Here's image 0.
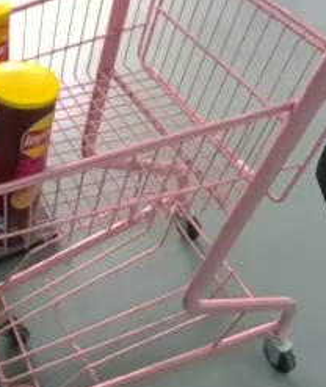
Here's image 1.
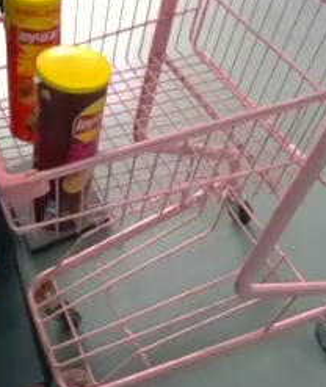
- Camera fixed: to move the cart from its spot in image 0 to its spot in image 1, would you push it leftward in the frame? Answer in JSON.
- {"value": "no"}
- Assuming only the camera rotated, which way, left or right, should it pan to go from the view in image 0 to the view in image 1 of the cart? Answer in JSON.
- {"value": "left"}
